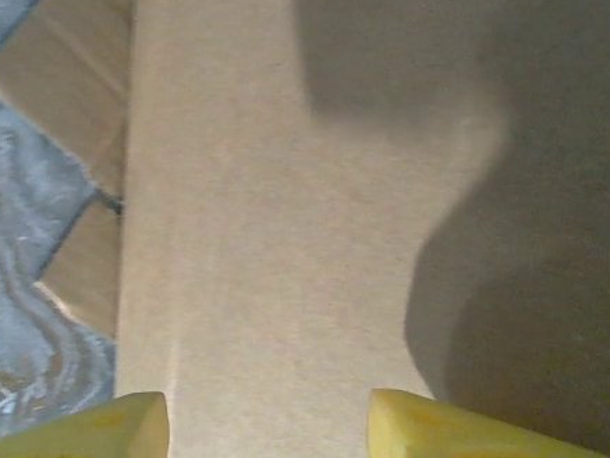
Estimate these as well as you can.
- Range to point 128,262, in cm? Use a full sentence.
- The photo places point 128,262 at a depth of 20.8 cm.
- Depth comparison between point 126,135 and point 408,429: which is farther? Use a full sentence.
- In terms of distance to the camera, between point 126,135 and point 408,429 the larger belongs to point 126,135.
- Tell me the distance between point 128,262 and point 36,22. In cm, please. Use a full sentence.
- Point 128,262 and point 36,22 are 9.2 cm apart.
- So how far away from us is point 36,22 in this picture, in cm? Use a full sentence.
- Point 36,22 sits 17.9 cm from the camera.
- What's the depth of point 0,429 in this frame, in cm? Use a full sentence.
- Measured from the camera, point 0,429 is 19.7 cm away.
- What's the depth of point 61,299 in this frame, in cm? Use a full sentence.
- By my estimate, point 61,299 is 20.5 cm from the camera.
